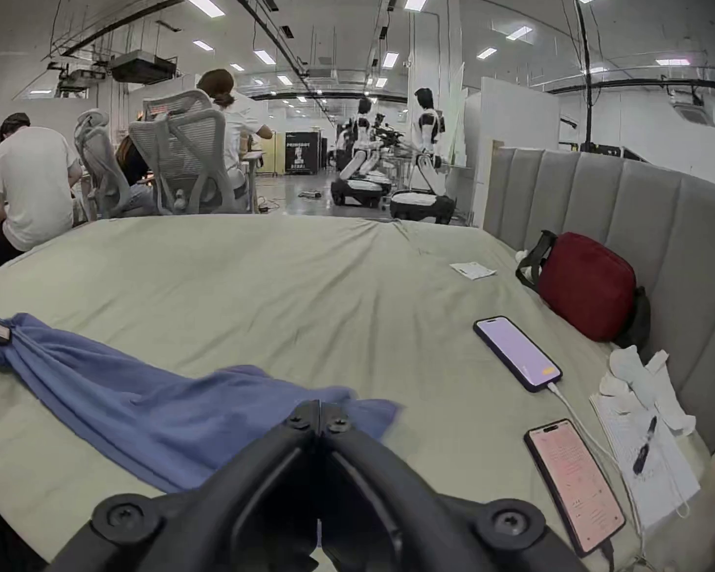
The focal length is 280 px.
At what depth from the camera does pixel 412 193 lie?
118.52 inches

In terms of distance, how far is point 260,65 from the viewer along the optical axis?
552.0 centimetres

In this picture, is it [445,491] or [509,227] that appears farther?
[509,227]

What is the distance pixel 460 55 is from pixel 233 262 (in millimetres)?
6414

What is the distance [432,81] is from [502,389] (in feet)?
20.355

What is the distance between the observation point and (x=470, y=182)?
300.1 centimetres

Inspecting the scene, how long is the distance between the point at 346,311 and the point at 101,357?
14.75 inches

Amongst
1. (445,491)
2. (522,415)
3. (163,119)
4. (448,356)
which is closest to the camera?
(445,491)

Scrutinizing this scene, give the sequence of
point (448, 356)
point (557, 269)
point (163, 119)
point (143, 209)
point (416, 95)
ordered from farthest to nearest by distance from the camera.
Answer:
point (416, 95) → point (143, 209) → point (163, 119) → point (557, 269) → point (448, 356)

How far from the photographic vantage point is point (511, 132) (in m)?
2.474

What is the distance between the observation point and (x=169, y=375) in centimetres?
26.4

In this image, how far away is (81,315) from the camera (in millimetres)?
340

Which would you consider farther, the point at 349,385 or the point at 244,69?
the point at 244,69

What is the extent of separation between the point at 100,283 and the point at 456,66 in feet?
21.371

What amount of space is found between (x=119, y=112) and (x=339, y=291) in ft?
26.935

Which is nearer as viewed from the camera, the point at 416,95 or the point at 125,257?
the point at 125,257

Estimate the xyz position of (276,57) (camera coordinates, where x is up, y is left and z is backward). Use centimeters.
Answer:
(602.1, 194.9, -546.4)

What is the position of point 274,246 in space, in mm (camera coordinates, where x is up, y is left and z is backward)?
(107, 221, -717)

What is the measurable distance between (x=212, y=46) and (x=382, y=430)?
8136mm

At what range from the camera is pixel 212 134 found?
0.986m

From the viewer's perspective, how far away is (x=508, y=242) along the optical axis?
0.895m

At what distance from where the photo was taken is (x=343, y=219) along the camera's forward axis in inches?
41.03

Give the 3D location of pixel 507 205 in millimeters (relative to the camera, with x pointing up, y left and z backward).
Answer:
(282, -543, -889)
